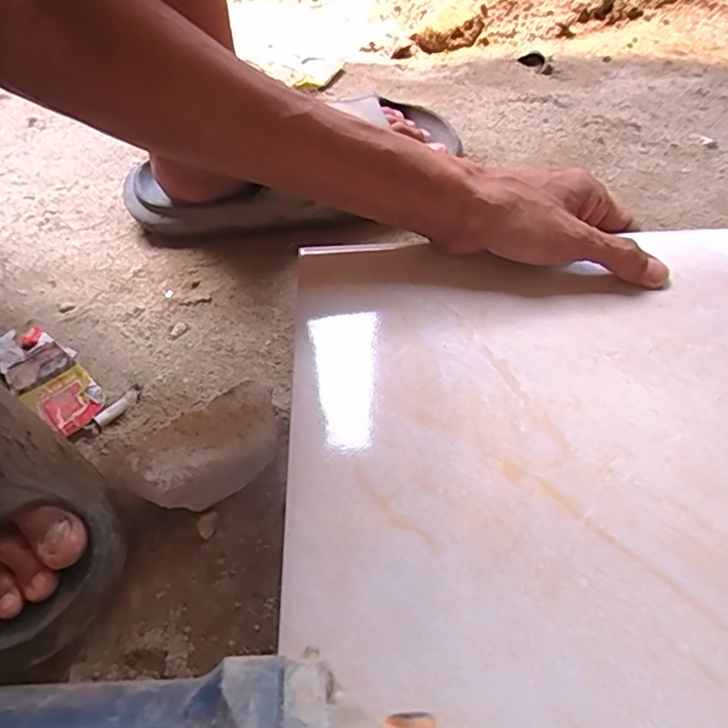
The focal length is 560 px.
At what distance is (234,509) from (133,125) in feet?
0.79

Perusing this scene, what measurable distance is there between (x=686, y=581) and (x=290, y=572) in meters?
0.18

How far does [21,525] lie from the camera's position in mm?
321

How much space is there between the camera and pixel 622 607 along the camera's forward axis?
0.25 meters

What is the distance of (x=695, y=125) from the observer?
0.61 meters

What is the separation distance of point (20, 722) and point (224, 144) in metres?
0.29

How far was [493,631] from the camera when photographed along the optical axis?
0.24m

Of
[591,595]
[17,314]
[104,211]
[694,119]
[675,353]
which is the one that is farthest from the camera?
[694,119]

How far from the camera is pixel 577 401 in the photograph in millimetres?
309

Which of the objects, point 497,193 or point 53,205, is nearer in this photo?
point 497,193

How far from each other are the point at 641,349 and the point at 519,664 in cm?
19.3

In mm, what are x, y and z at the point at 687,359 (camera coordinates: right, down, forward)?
(186, -2, 324)

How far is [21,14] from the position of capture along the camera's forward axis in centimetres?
28.5

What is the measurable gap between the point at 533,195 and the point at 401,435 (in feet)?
0.56

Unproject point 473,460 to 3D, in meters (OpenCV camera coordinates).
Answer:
(0.056, 0.050, 0.290)

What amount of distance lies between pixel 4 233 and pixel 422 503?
48.6 cm

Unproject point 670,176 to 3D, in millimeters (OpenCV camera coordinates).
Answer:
(304, -186, 556)

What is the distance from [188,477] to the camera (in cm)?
33.5

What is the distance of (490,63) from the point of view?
2.284 feet

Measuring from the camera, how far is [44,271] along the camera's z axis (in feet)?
1.63

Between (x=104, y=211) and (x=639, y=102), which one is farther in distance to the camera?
(x=639, y=102)

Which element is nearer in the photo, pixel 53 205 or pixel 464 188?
pixel 464 188

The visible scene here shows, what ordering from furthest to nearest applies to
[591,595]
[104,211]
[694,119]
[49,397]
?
[694,119]
[104,211]
[49,397]
[591,595]
